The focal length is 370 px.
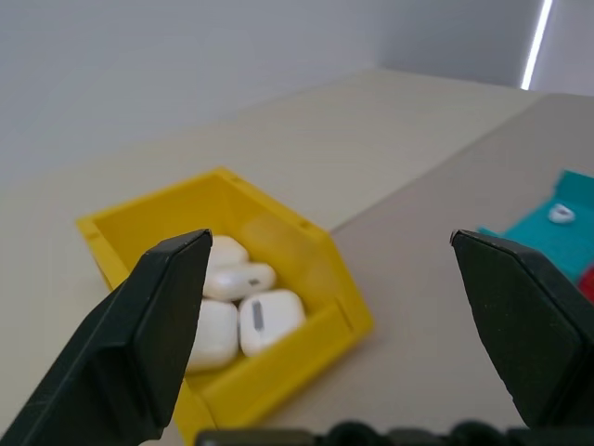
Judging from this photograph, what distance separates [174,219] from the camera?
274 millimetres

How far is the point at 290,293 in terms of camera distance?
0.764ft

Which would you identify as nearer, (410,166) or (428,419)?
(428,419)

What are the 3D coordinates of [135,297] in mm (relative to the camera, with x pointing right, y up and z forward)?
(-29, -14, 66)

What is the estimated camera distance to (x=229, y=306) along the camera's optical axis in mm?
228

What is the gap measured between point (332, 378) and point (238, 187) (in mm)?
139

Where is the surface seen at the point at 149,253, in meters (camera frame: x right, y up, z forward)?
(-0.032, -0.006, 0.078)

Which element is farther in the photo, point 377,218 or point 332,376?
point 377,218

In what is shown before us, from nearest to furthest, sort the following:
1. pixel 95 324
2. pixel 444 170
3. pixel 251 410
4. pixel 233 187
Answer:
pixel 95 324 → pixel 251 410 → pixel 233 187 → pixel 444 170

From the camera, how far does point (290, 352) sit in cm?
18.4

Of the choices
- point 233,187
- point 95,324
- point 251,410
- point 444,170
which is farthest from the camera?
point 444,170

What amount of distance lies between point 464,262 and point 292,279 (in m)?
0.151

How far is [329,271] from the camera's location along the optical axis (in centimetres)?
20.2

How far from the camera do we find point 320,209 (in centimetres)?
37.9

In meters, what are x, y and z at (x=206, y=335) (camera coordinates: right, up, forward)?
(-0.054, -0.066, 0.215)

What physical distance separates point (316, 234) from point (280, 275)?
2.23 inches

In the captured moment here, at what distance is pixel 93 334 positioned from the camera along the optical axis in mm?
61

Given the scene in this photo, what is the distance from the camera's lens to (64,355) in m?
0.060

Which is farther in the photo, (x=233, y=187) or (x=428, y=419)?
(x=233, y=187)

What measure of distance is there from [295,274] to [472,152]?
34.8cm

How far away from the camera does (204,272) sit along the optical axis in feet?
0.312

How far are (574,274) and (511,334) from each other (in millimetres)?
237

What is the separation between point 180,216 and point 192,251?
0.199 metres
